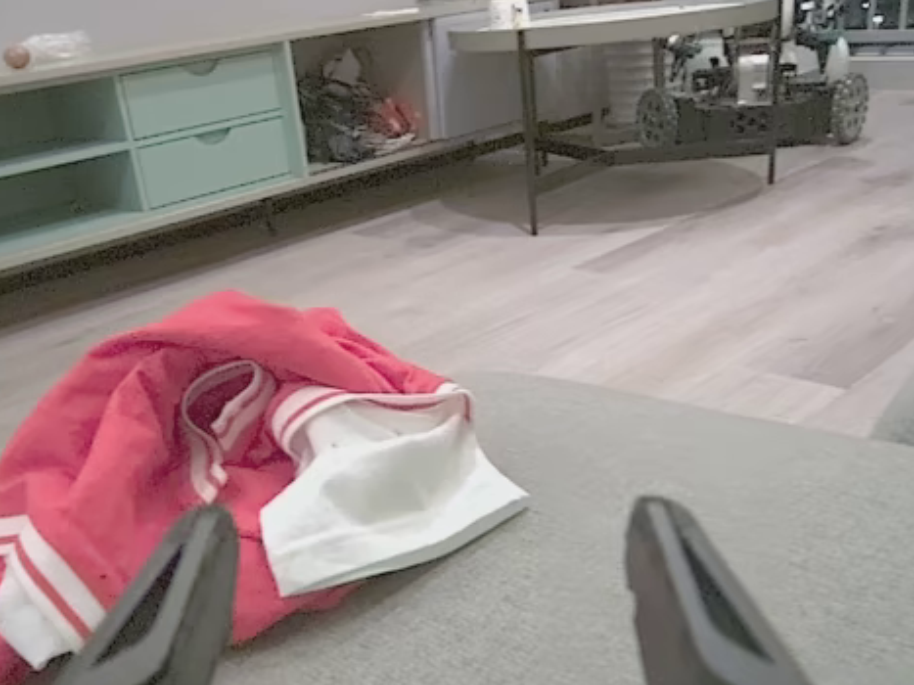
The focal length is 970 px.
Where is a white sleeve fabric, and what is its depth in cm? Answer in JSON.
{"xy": [400, 490], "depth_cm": 38.9}
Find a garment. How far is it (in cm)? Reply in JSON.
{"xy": [243, 406], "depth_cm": 41.1}
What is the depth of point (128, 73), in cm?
207.8
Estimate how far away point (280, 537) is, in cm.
36.1
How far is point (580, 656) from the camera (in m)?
0.33
